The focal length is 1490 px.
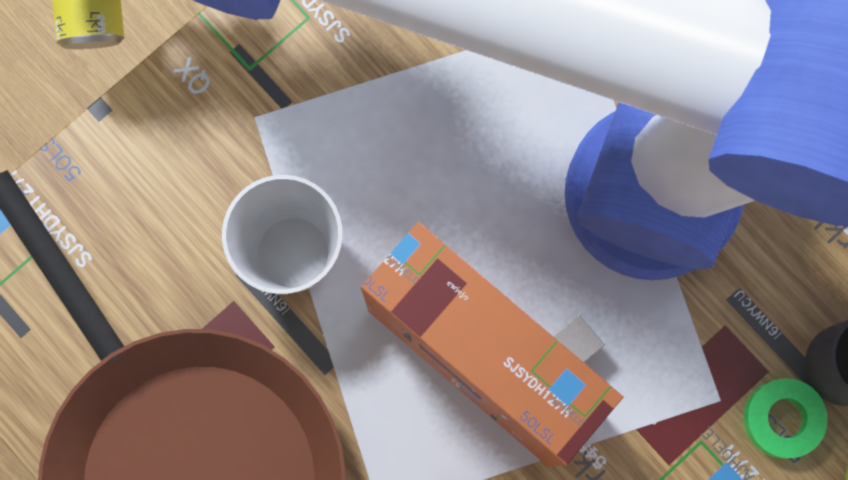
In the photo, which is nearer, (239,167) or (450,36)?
(450,36)

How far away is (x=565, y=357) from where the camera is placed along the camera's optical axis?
1.061m

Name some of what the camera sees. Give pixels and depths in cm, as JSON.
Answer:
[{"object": "box", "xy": [488, 348], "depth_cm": 106.2}, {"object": "cup", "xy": [282, 234], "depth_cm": 123.5}]

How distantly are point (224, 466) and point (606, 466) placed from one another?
0.309 m

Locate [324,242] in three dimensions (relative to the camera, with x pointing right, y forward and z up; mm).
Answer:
(-82, 1234, -2)

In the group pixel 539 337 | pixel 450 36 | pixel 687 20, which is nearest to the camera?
pixel 687 20

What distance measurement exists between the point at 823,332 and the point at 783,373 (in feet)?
0.155

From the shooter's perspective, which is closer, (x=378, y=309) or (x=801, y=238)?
(x=378, y=309)

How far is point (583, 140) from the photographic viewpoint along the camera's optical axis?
1219 mm

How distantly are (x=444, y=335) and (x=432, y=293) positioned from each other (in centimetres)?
3.1

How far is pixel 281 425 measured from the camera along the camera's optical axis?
1.211 metres

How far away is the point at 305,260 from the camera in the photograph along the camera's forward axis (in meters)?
1.231

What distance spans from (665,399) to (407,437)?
21.2 centimetres

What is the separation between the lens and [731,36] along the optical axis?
84.2cm

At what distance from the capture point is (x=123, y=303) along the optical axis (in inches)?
48.44

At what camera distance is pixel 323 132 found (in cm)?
125.3

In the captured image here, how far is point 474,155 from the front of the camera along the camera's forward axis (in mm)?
1250

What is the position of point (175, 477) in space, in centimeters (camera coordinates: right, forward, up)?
(-20.0, 120.4, -19.1)
